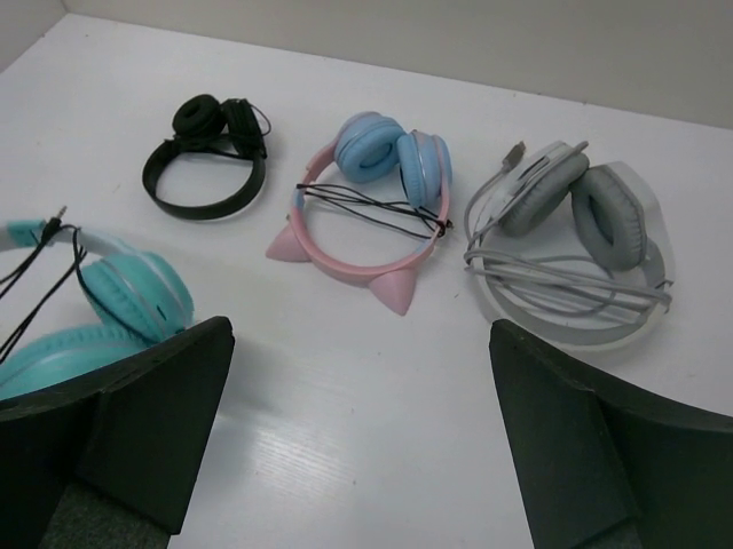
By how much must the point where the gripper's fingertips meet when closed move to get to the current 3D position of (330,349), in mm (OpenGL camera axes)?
(-40, -59, -302)

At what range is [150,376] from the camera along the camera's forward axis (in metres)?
0.097

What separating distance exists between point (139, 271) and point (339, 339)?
0.205 metres

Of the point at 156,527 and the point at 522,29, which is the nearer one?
the point at 156,527

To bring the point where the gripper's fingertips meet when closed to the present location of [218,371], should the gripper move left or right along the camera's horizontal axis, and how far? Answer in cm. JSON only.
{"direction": "left", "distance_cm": 4.3}

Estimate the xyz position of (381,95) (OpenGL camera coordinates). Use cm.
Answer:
(0.8, 25.3, -64.4)

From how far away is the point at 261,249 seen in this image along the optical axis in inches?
20.17

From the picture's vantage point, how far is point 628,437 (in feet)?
0.223

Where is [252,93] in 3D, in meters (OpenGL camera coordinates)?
(-0.180, 0.259, -0.650)

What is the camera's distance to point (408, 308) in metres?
0.473

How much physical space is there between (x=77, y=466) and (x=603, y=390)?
0.095m

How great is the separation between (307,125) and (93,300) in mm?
393

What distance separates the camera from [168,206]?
517 millimetres

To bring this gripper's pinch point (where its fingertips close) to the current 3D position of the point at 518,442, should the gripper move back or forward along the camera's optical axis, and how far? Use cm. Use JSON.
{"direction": "back", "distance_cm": 2.7}

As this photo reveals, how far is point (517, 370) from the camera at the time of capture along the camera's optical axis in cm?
12.3

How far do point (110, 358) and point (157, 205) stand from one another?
1.043 ft

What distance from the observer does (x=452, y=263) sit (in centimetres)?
50.0

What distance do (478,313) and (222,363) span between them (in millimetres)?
362

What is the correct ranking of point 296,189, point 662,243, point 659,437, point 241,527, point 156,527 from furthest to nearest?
point 296,189 > point 662,243 > point 241,527 > point 156,527 > point 659,437

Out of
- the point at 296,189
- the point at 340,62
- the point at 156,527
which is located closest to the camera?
the point at 156,527

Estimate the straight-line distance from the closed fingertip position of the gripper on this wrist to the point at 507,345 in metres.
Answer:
0.048

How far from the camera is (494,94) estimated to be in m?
0.643

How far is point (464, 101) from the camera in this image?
0.636 metres

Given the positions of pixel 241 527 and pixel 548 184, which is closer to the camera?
pixel 241 527

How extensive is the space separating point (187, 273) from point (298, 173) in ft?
0.604

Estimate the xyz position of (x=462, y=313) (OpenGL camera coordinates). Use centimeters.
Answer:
(8.9, -4.4, -46.9)
